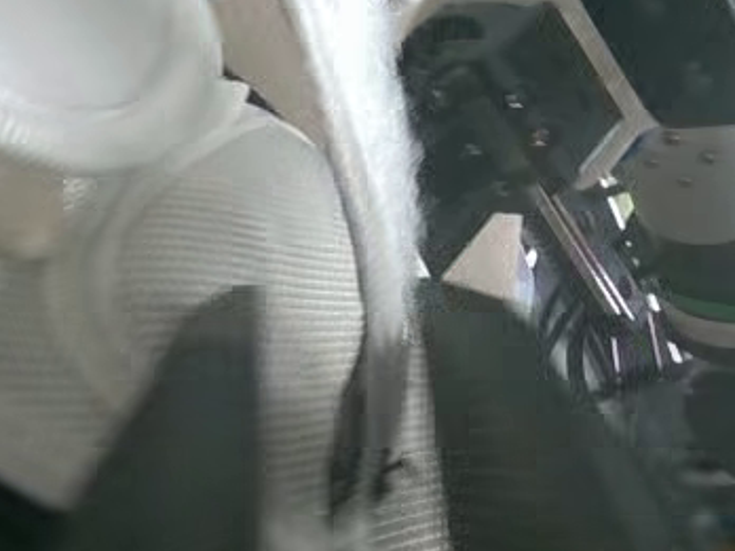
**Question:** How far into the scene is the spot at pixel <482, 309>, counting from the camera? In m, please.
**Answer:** 0.086

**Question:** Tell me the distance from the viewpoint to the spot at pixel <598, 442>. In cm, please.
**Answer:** 7.3

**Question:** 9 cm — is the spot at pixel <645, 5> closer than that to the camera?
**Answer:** No

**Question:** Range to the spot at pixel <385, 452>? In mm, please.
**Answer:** 100

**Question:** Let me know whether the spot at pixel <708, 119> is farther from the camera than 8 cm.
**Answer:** Yes

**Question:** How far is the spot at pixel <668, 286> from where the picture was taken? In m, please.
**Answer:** 0.318

